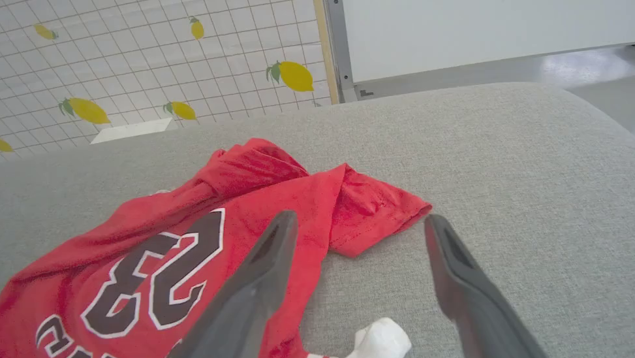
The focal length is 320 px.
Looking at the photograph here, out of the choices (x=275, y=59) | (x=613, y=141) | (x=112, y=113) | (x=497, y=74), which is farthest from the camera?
(x=497, y=74)

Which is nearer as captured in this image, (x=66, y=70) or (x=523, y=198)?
(x=523, y=198)

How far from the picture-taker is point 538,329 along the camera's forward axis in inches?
6.65

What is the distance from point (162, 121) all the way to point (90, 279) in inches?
32.13

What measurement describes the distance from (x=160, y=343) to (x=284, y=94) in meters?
0.798

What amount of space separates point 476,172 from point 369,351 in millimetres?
187

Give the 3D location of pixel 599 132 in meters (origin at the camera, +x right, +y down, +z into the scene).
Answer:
(0.286, -0.048, 0.296)

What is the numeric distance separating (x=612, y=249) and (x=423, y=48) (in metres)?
0.961

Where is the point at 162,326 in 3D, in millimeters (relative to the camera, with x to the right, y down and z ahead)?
(-99, 95, 213)

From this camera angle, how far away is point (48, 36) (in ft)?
2.722

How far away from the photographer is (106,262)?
9.93 inches

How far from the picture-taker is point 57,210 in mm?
334

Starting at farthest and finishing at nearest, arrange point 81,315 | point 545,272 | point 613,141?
point 613,141 > point 81,315 > point 545,272

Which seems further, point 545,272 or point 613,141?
point 613,141

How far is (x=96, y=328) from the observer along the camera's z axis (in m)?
0.217

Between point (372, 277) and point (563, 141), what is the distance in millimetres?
241

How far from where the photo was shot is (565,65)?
1074 mm

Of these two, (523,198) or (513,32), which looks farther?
(513,32)

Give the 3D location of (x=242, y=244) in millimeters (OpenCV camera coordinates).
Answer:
(-54, 48, 242)

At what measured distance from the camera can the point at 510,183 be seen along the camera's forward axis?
0.256 m

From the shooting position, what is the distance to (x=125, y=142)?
0.432m

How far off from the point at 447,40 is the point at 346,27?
0.328 m

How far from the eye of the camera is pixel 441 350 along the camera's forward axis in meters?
0.170
